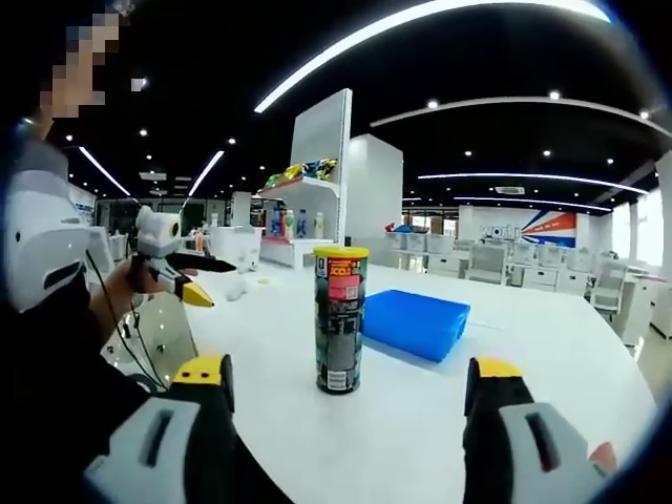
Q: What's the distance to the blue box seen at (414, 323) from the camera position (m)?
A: around 0.382 metres
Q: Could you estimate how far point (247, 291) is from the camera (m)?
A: around 0.735 metres
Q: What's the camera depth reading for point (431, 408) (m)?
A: around 0.233 metres
